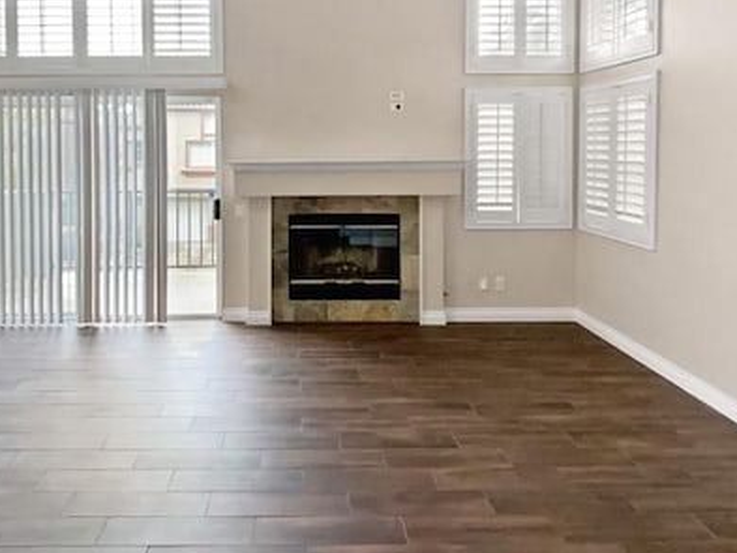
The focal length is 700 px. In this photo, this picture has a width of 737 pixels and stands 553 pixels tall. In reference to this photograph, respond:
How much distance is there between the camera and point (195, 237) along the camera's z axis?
842 centimetres

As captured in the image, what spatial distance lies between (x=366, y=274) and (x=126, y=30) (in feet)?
9.50

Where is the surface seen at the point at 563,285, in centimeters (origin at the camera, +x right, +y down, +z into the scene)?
(163, 6, 624)

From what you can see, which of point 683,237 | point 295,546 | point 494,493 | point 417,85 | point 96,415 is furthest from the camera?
point 417,85

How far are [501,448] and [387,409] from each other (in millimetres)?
713

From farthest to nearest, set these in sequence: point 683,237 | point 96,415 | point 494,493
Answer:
point 683,237 → point 96,415 → point 494,493

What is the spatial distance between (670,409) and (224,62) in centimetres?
409

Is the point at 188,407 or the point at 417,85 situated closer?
the point at 188,407

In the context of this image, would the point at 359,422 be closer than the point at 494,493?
No

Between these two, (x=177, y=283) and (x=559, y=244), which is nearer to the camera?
(x=559, y=244)

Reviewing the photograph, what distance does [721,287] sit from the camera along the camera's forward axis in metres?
4.14

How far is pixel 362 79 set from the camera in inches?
231

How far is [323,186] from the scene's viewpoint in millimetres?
5810

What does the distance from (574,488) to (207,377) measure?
2.28 m

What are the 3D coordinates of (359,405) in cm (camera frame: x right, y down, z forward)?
(-6, 72, 402)

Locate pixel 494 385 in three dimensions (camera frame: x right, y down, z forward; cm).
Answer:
(75, 65, 449)

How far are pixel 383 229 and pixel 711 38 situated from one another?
2.85 metres

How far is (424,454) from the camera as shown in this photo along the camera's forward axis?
3400mm

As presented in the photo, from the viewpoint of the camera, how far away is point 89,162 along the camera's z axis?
5499mm

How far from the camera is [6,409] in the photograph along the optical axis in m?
3.77

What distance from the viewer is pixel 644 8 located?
4.78 metres

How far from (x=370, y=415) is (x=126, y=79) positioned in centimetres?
345

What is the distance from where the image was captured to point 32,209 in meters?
5.53
